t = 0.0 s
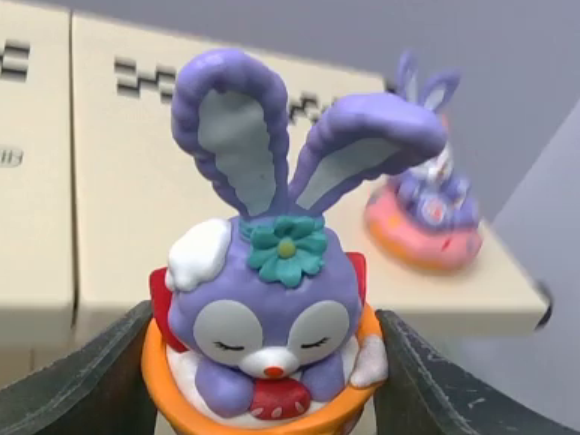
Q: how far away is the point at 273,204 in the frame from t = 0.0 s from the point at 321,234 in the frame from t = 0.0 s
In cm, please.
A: 1.1 cm.
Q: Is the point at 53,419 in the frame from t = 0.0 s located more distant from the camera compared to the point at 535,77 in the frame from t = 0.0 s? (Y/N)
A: N.
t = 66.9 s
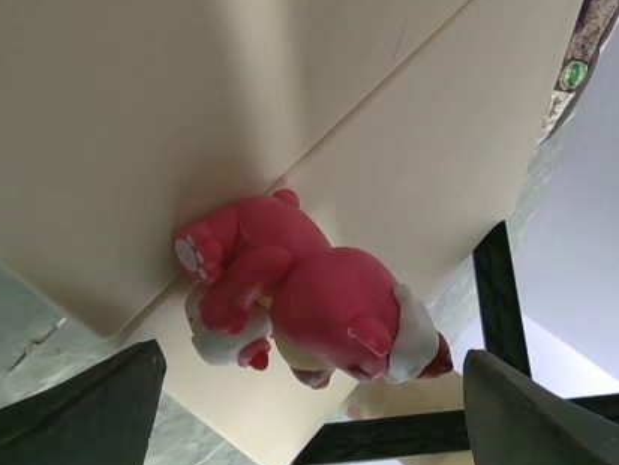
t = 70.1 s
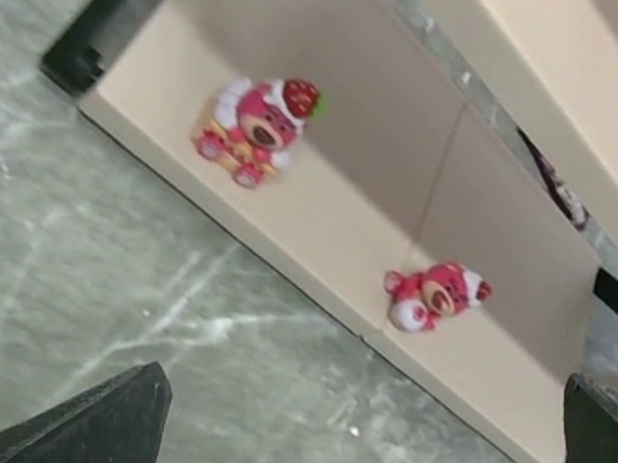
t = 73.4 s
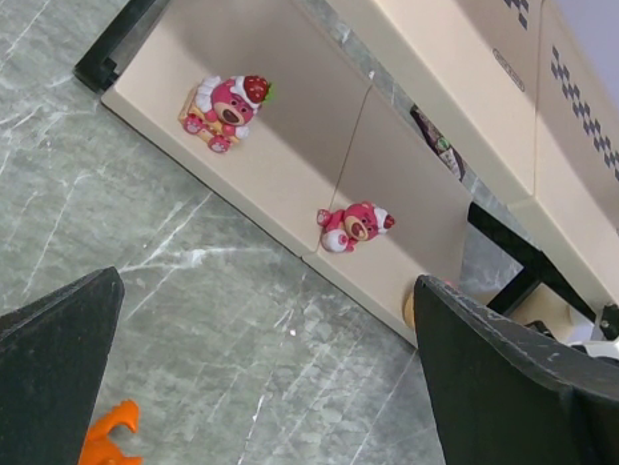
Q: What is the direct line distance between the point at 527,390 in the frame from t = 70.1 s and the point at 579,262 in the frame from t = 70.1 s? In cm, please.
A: 16.8 cm.
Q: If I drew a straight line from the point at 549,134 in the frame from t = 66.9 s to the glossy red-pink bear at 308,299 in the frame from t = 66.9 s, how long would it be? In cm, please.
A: 32.3 cm.
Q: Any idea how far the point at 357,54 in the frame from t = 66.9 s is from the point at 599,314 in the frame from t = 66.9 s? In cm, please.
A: 64.7 cm.
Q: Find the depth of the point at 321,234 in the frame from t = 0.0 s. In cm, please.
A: 11.5 cm.
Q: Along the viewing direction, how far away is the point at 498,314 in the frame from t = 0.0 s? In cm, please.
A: 28.5 cm.
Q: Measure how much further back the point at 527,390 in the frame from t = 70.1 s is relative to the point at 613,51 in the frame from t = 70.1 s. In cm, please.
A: 22.2 cm.
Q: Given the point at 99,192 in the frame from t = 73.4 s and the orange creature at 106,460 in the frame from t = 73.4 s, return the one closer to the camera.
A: The orange creature at 106,460 in the frame from t = 73.4 s.
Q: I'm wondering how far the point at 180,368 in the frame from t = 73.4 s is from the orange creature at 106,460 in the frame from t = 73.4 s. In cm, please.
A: 10.9 cm.
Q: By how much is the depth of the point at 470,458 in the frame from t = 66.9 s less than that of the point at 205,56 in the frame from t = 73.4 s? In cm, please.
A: 7.7 cm.
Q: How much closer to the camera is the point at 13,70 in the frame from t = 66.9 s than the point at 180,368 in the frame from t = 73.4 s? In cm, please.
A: 30.9 cm.
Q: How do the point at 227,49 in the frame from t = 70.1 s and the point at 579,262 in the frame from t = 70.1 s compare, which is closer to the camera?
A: The point at 227,49 in the frame from t = 70.1 s.
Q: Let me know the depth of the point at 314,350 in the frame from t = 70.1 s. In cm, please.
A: 46.7 cm.
